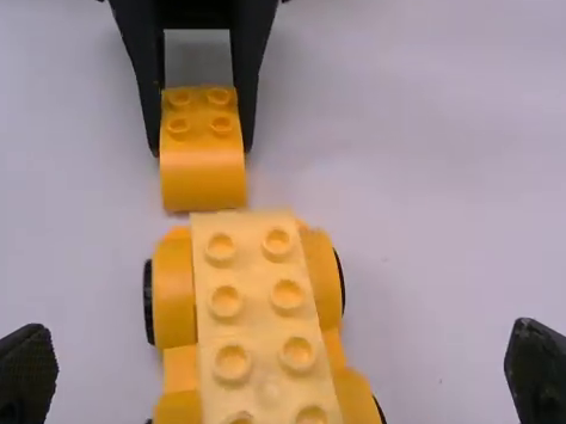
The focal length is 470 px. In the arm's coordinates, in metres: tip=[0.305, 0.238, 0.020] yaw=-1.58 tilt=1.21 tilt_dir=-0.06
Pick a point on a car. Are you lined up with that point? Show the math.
Car: pixel (264, 363)
Where the gripper would land if lowered straight down: (269, 382)
Gap right in the picture ~ -0.001 m
Gap up in the picture ~ 0.004 m
Picture right, in the arm's axes = (cos(yaw), sin(yaw)) = (cos(-1.58), sin(-1.58)) = (-0.009, -1.000)
Picture up, in the arm's axes = (-sin(yaw), cos(yaw)) = (1.000, -0.009)
Move = gap right * picture right + gap up * picture up = -0.001 * (-0.009, -1.000) + 0.004 * (1.000, -0.009) = (0.004, 0.001) m
New position = tip + move = (0.305, 0.238) + (0.004, 0.001) = (0.309, 0.239) m
Distance to move = sqrt(0.004**2 + 0.001**2) = 0.004 m
Lined up (within 0.02 m)? 0.004 < 0.02, so yes
